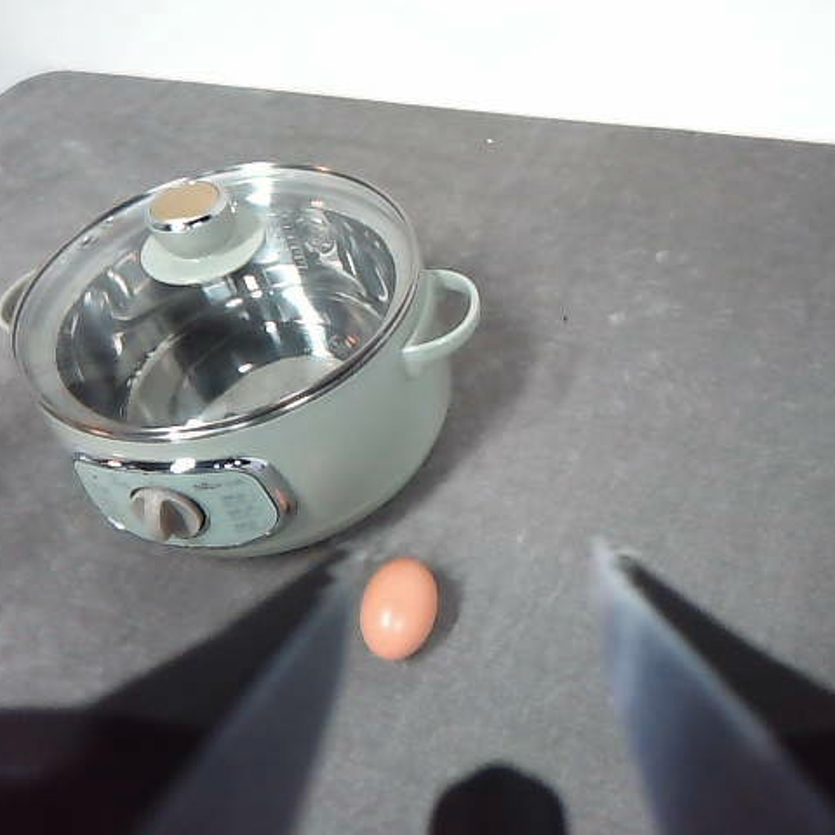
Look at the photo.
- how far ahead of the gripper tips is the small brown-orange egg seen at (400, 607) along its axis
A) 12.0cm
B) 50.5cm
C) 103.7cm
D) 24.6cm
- D)
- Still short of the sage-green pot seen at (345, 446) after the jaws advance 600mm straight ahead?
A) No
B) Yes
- A)
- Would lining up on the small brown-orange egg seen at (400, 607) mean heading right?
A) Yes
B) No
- B)
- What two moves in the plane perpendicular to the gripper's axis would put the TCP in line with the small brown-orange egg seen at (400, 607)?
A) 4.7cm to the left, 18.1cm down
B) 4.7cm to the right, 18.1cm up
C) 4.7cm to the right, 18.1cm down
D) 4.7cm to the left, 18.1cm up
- A)
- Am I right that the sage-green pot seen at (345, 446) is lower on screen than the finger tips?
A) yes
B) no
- B)
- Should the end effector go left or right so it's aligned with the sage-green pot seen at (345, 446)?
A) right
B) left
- B)
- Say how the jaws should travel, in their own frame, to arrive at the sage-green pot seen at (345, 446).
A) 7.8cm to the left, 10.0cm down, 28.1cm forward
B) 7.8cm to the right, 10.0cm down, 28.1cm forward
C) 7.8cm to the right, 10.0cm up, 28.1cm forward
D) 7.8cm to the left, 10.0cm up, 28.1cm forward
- A)
